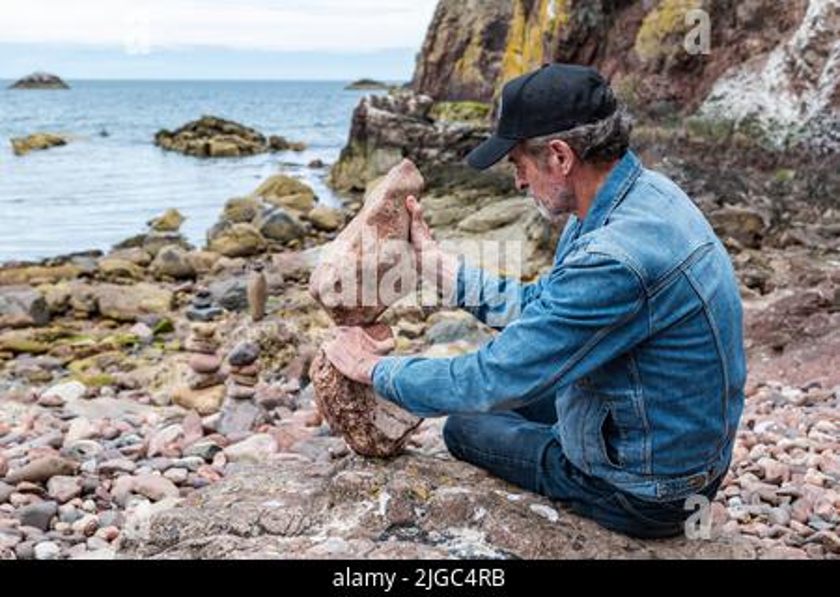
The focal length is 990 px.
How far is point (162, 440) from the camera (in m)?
7.160
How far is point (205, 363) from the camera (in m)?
9.688
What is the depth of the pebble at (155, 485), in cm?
607.0
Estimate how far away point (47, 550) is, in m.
5.213
